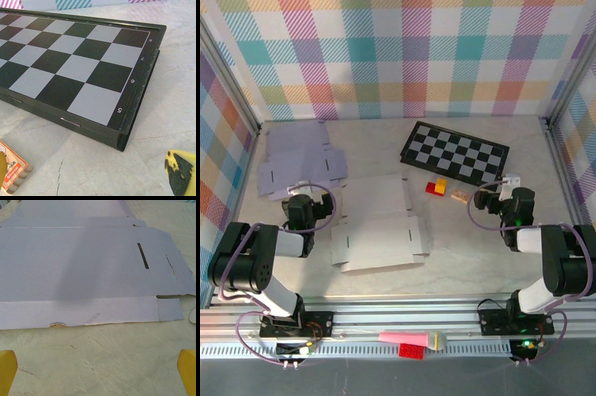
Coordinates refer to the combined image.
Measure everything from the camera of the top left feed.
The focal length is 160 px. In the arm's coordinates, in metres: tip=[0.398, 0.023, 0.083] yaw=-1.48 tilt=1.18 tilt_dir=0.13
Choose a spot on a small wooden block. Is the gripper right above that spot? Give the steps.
Small wooden block: pixel (16, 170)
Where the gripper would land: (92, 188)
Error right in the image ≈ -0.071 m
Error up in the image ≈ 0.013 m
Image right, in the arm's axes = (cos(yaw), sin(yaw)) = (cos(-1.48), sin(-1.48)) = (0.091, -0.996)
Image up, in the arm's axes = (-sin(yaw), cos(yaw)) = (0.996, 0.091)
Move = error right * image right + error up * image up = -0.071 * (0.091, -0.996) + 0.013 * (0.996, 0.091) = (0.006, 0.072) m
Target = tip + move = (0.398, 0.023) + (0.006, 0.072) = (0.404, 0.095) m
Distance to move = sqrt(0.006^2 + 0.072^2) = 0.072 m
Lined up (within 0.02 m)? 0.072 >= 0.02, so no
